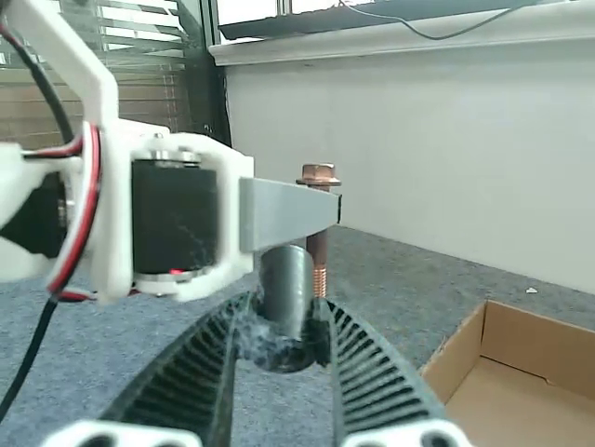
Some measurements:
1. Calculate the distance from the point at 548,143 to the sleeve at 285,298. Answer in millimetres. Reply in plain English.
The distance is about 406 mm.
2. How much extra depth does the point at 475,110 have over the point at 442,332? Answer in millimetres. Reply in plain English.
The point at 475,110 is 83 mm farther back.
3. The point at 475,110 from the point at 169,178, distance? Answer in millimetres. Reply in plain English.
Around 429 mm.
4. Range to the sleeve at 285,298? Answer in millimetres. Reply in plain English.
Its depth is about 113 mm.
